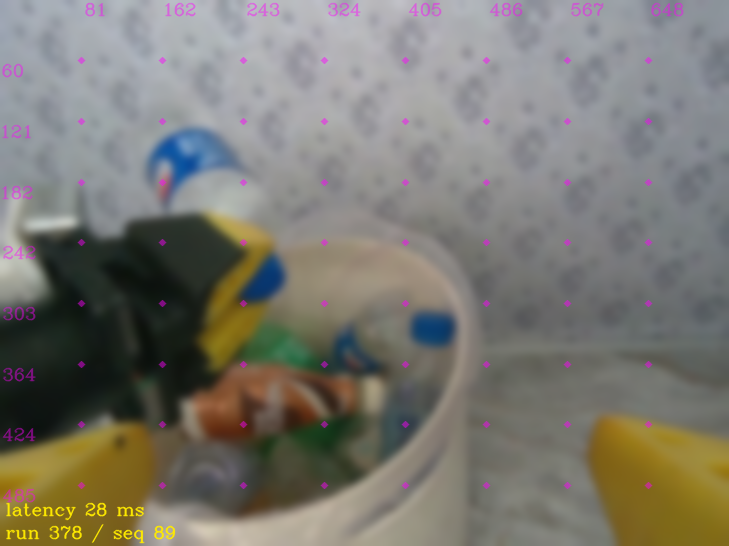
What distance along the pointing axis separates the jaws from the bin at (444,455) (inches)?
That'd be 5 inches.
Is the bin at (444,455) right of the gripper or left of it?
Easy: right.
